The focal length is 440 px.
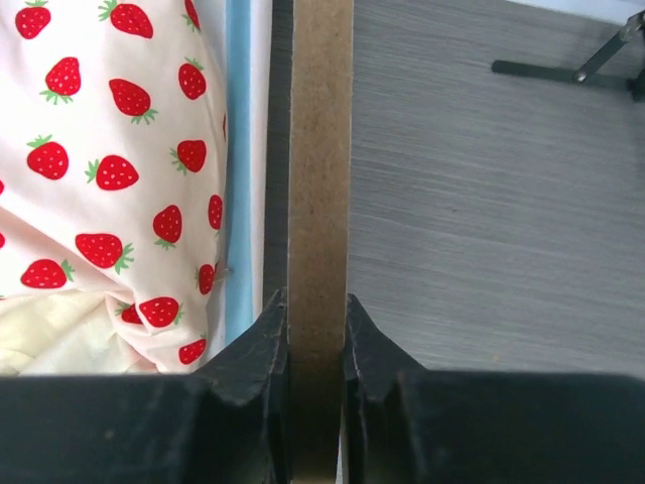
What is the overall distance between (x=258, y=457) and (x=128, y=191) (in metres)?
0.159

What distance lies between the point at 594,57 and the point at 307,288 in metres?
0.345

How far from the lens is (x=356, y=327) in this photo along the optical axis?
10.5 centimetres

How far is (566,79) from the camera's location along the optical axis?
35.1cm

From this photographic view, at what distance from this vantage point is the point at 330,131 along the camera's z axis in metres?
0.096

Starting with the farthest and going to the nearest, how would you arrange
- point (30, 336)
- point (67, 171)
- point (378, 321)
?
point (378, 321) > point (30, 336) > point (67, 171)

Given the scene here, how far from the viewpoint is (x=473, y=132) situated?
0.352m

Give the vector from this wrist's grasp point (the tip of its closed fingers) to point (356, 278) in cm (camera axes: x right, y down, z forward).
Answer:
(2.9, 0.9, 19.6)

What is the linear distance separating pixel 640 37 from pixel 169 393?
0.425 meters

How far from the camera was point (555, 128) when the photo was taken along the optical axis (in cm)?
35.3

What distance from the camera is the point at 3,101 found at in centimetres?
18.8

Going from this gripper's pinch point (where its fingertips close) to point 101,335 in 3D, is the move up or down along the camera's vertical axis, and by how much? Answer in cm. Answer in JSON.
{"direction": "down", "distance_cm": 2.8}

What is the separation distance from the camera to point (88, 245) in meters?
0.186

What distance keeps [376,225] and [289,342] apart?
0.257 m

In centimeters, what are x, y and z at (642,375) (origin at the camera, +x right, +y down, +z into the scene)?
(25.8, 10.8, 34.4)

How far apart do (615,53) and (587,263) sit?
0.164 m

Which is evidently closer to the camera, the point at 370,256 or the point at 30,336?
the point at 30,336

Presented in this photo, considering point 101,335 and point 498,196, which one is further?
point 498,196

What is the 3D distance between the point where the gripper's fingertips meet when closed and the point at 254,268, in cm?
9.3

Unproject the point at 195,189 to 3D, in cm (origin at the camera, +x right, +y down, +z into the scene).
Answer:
(-6.2, -2.6, 21.3)

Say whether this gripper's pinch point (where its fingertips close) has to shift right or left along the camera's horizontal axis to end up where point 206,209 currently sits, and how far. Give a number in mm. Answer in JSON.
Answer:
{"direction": "left", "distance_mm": 56}

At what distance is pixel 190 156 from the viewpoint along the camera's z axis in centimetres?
21.1

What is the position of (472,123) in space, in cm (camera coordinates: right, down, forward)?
(12.1, -9.6, 35.2)

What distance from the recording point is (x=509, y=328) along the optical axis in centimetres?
34.5

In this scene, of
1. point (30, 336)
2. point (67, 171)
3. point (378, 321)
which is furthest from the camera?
point (378, 321)

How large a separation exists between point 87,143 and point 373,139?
22.0 cm

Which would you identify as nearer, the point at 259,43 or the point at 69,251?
the point at 69,251
